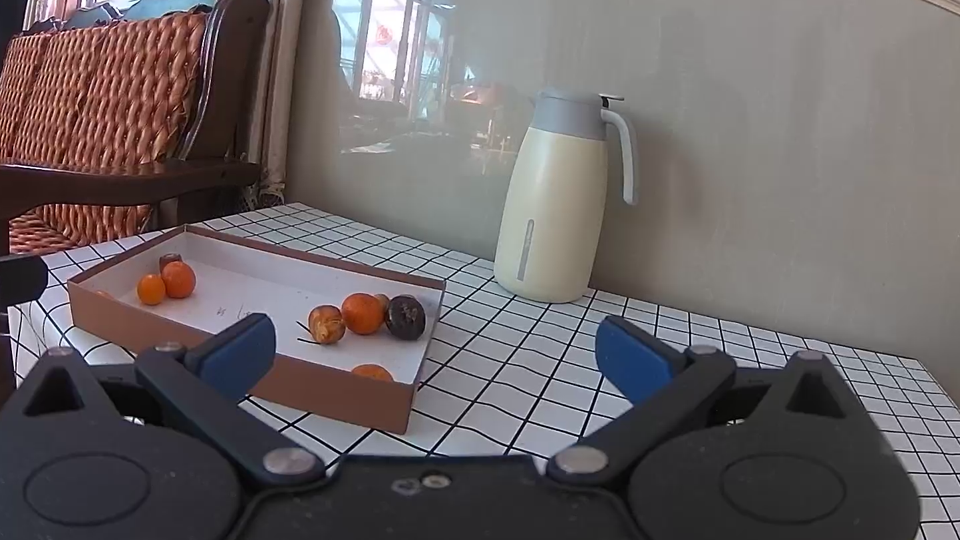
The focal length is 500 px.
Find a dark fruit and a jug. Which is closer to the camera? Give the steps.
Dark fruit: at (406, 317), depth ≈ 47.0 cm
Jug: at (549, 203), depth ≈ 59.9 cm
Comparison: 47.0 < 59.9
Closer: dark fruit
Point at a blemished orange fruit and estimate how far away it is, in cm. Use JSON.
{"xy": [326, 324], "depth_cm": 43.6}
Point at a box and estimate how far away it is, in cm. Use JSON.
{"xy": [322, 391], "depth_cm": 33.6}
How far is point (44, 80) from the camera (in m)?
1.15
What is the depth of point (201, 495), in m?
0.05
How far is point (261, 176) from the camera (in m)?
0.92
